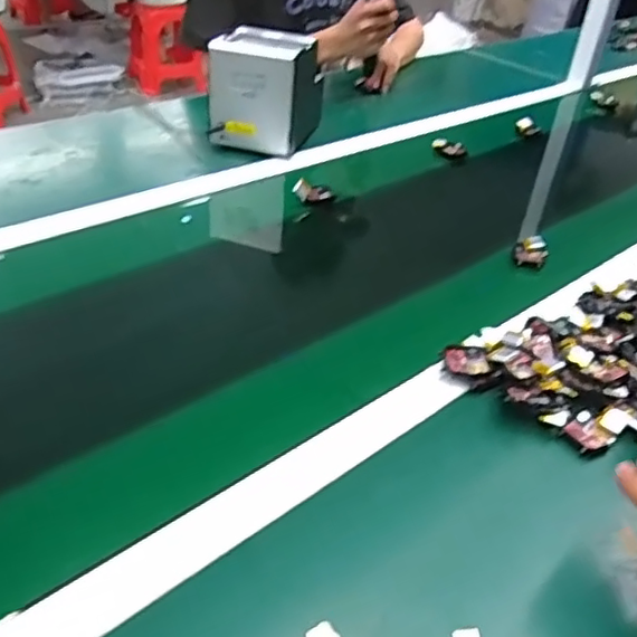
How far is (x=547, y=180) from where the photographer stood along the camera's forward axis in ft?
5.057

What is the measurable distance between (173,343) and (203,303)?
103mm

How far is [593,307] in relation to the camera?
67.2 cm

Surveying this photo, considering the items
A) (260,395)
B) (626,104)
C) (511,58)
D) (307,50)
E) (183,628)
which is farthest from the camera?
(626,104)

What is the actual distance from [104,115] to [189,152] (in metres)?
0.157

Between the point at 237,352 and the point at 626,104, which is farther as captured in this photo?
the point at 626,104

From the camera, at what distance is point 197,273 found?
133.7 cm

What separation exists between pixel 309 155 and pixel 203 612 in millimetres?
747

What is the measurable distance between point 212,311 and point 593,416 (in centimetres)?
93.3

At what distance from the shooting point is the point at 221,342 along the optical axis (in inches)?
55.63

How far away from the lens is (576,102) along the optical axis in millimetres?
1437

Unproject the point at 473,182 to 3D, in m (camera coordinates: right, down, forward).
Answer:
(0.357, -0.313, 1.541)

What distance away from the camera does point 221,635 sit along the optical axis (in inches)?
15.82

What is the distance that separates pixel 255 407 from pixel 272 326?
0.662 metres

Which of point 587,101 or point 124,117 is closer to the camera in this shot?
point 124,117

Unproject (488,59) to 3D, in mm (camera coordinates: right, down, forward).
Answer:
(416, -632, 1634)

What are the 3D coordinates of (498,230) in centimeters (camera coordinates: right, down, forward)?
(43.3, -21.0, 160.4)

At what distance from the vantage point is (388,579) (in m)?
0.444

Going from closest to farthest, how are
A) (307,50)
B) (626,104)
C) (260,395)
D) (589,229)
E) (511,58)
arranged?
(260,395), (307,50), (589,229), (511,58), (626,104)

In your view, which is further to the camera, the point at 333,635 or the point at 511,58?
the point at 511,58

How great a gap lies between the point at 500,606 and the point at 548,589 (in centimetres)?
4.2

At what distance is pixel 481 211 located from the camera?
157.8 cm

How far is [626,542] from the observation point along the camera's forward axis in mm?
484
